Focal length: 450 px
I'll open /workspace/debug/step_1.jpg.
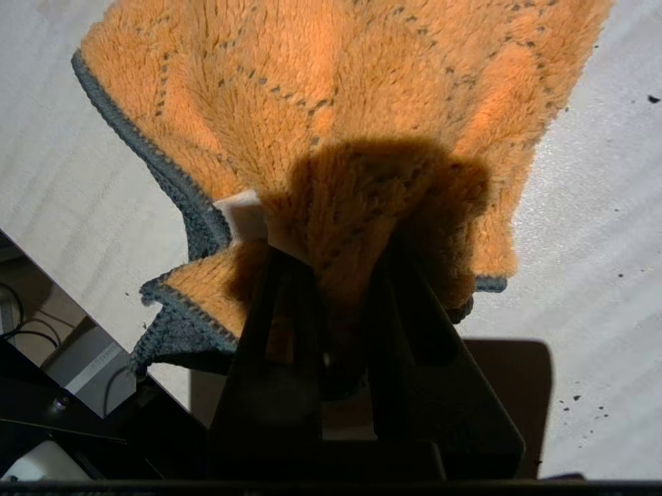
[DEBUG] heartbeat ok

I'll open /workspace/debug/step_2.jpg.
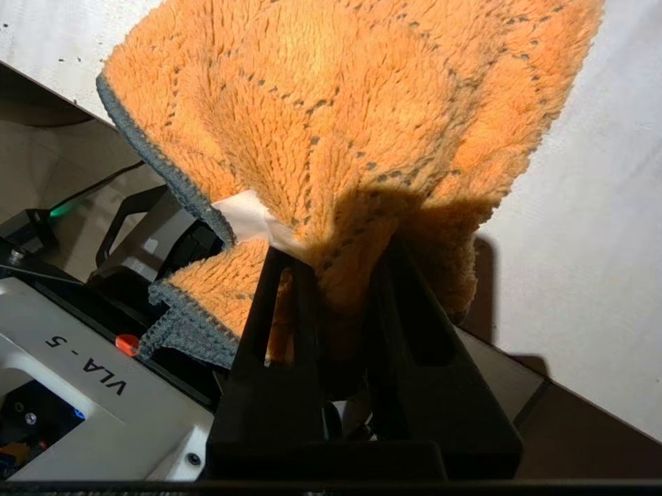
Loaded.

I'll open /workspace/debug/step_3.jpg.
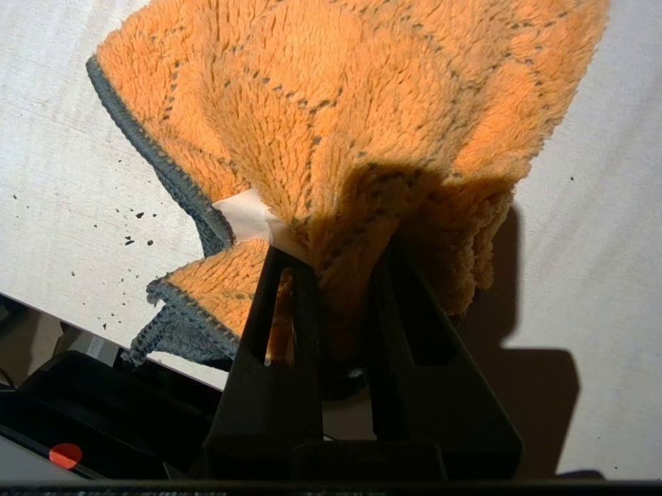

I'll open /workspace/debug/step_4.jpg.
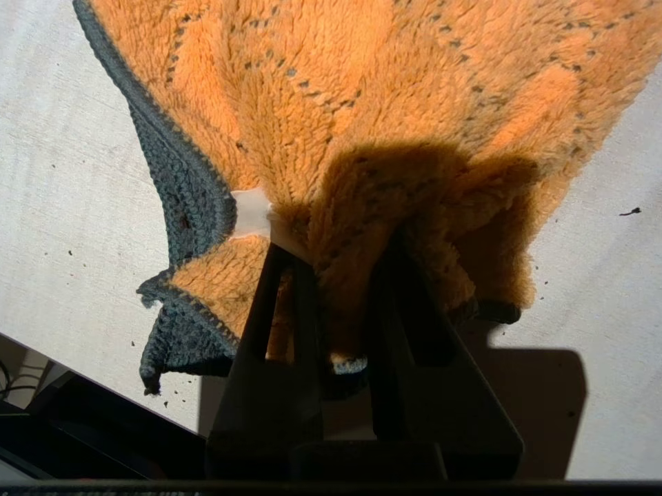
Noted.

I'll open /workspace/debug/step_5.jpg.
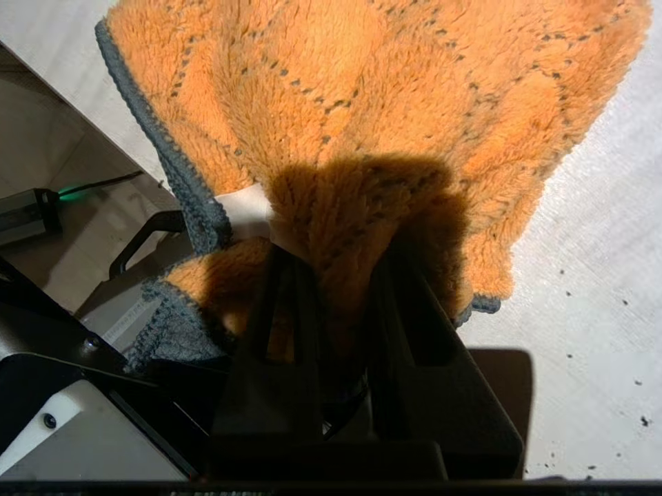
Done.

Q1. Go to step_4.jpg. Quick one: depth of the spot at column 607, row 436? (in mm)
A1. The camera is 139 millimetres from the spot at column 607, row 436.

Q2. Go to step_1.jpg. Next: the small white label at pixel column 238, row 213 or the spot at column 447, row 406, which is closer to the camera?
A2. The spot at column 447, row 406, it seems.

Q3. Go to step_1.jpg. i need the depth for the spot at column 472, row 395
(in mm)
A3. 74 millimetres, roughly.

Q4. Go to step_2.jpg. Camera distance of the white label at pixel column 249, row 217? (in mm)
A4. 117 millimetres, roughly.

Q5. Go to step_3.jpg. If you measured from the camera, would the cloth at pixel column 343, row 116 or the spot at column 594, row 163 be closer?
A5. The nearer one is the cloth at pixel column 343, row 116.

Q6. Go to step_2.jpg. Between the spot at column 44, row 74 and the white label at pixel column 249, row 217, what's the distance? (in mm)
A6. I get 141 millimetres.

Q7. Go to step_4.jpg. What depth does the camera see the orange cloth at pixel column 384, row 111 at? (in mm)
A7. It's 108 millimetres away.

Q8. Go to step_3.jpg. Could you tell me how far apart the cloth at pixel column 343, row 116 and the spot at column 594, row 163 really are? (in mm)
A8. Estimated: 91 millimetres.

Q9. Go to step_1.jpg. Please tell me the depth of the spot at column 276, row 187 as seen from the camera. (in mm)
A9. I'd estimate 111 millimetres.

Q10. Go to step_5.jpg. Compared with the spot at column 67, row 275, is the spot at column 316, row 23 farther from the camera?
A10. No

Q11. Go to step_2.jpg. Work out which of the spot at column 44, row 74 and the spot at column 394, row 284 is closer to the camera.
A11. The spot at column 394, row 284.

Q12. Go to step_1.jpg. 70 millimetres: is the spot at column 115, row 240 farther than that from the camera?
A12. Yes

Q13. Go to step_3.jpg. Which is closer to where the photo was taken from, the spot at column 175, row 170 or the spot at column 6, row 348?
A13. The spot at column 175, row 170 is in front.

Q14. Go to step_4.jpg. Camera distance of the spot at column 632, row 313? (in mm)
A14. Depth: 134 millimetres.

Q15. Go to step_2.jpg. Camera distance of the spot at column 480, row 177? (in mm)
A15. 116 millimetres.

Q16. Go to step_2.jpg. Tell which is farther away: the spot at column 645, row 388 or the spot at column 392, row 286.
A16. That's the spot at column 645, row 388.

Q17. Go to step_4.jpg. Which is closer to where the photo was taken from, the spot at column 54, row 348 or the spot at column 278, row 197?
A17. It's the spot at column 278, row 197.

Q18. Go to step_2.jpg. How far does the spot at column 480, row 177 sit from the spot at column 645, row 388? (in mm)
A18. The distance is about 123 millimetres.

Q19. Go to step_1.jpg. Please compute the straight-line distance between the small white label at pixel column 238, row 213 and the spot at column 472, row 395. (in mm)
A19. Around 72 millimetres.

